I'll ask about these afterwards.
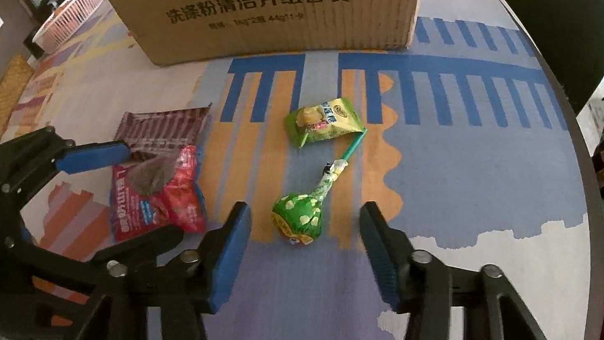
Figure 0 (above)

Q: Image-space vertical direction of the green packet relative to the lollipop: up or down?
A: up
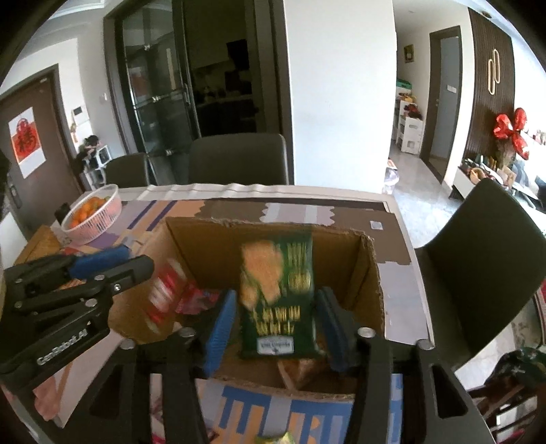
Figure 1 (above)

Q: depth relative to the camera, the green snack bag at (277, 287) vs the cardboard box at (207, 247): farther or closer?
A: closer
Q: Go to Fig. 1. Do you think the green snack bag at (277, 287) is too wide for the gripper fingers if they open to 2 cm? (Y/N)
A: Y
